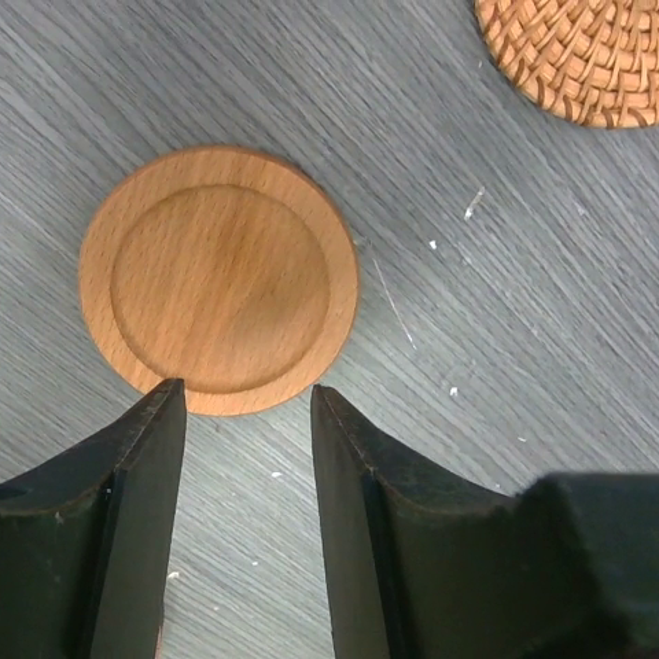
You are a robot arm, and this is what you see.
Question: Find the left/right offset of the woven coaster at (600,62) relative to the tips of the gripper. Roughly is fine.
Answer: The lateral shift required before the jaws line up with the woven coaster at (600,62) is 102 mm right.

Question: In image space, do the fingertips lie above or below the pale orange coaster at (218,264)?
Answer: The fingertips appear below the pale orange coaster at (218,264) in the image.

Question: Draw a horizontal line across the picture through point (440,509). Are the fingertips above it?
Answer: Yes.

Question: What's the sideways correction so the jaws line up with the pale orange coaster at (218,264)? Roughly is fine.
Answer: The arm's lateral step to align the jaws with the pale orange coaster at (218,264) is 9 mm left.

